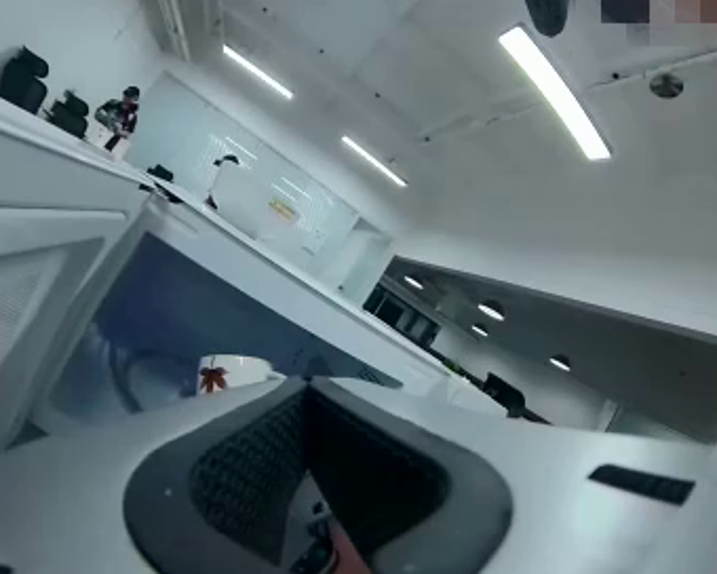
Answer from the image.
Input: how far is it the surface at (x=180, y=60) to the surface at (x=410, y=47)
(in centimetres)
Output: 399.1 cm
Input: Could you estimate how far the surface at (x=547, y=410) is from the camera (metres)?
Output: 7.166 m
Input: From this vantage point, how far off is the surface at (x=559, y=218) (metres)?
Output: 3.461 m
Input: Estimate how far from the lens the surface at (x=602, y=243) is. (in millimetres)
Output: 2933 mm
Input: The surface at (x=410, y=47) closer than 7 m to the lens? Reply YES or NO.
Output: YES
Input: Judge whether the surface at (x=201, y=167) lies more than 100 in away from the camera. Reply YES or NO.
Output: YES
